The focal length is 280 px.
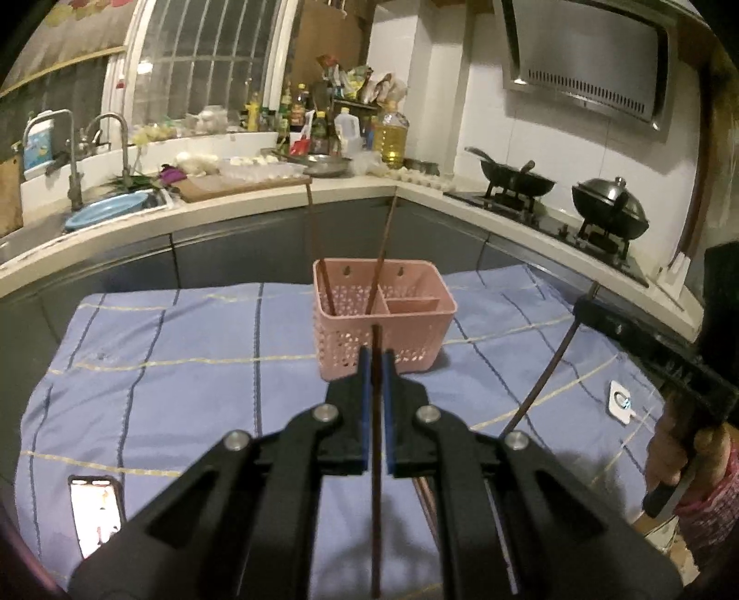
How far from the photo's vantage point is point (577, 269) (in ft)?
2.073

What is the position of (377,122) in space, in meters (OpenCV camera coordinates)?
(0.012, -0.714, 1.052)

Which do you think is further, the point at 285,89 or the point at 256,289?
the point at 285,89

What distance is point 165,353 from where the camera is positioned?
0.987ft

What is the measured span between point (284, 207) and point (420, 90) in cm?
99.5

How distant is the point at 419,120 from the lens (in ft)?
4.015

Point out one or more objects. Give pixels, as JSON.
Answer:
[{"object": "chopstick", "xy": [376, 485]}]

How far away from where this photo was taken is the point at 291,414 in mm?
284

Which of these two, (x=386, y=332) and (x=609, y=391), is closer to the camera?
(x=386, y=332)

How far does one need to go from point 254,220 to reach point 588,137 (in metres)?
1.309

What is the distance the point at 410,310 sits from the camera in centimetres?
35.8

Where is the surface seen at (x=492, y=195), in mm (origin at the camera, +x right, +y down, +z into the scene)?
(463, -376, 1007)

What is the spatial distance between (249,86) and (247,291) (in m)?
1.207

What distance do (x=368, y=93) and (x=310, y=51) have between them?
1.247 ft

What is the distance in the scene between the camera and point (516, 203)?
3.101 feet

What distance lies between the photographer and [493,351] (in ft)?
1.407

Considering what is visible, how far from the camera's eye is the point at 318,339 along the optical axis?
0.312 meters

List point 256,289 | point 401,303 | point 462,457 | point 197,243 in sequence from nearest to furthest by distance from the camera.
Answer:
1. point 462,457
2. point 401,303
3. point 256,289
4. point 197,243
